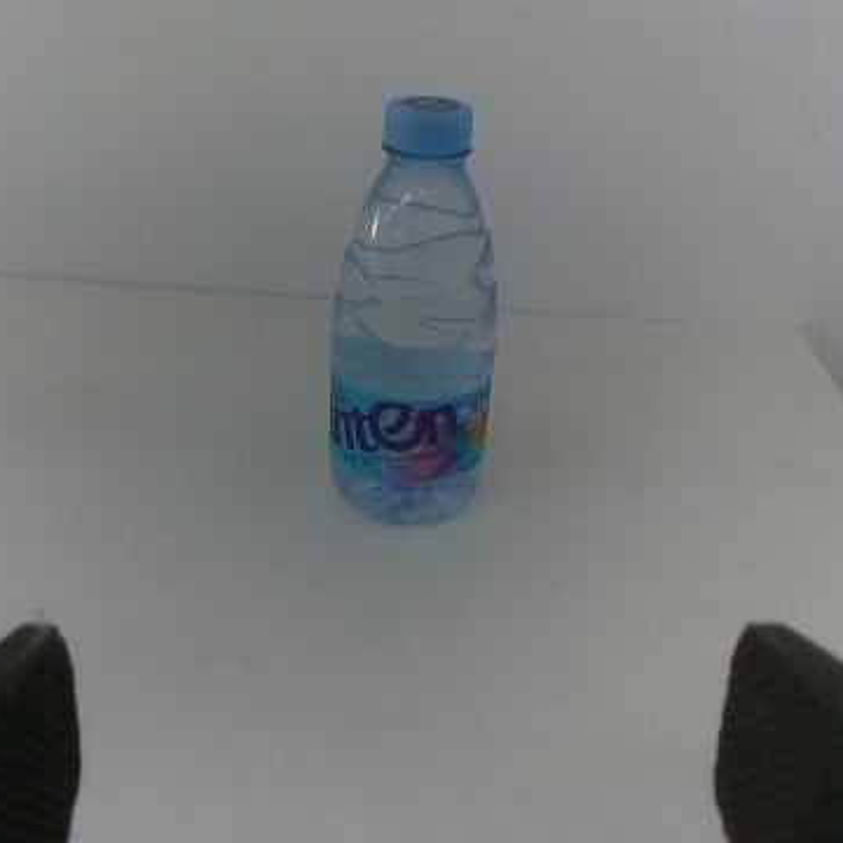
(1) Determine whether the gripper is lined up with the bottle to a tolerance of 0.01m.
Solution: No
(2) Is the gripper going to be short of the bottle even after moving 0.18m in the direction it points?
Solution: Yes
